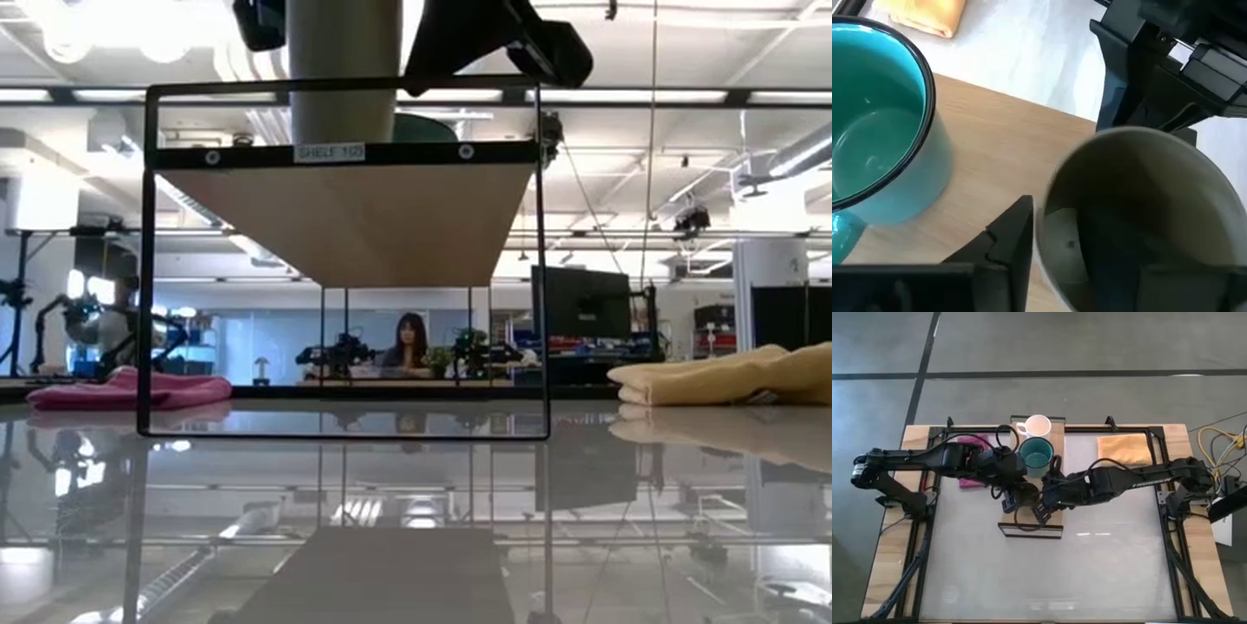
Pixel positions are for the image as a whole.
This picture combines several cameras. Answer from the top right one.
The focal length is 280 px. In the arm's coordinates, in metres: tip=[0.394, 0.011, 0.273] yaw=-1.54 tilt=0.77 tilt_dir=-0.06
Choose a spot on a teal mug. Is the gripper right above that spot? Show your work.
Teal mug: pixel (838, 148)
Going straight down, the gripper lands at: (1019, 261)
Gap right in the image ≈ -0.152 m
Gap up in the image ≈ 0.068 m
Image right, in the arm's axes = (cos(yaw), sin(yaw)) = (cos(-1.54), sin(-1.54)) = (0.031, -1.000)
Image up, in the arm's axes = (-sin(yaw), cos(yaw)) = (1.000, 0.031)
Move = gap right · image right + gap up · image up = -0.152 · (0.031, -1.000) + 0.068 · (1.000, 0.031) = (0.063, 0.154) m
New position = tip + move = (0.394, 0.011) + (0.063, 0.154) = (0.457, 0.165) m
Length of the move = √(0.063² + 0.154²) = 0.166 m
Lined up (within 0.02 m)? 0.166 ≥ 0.02, so no
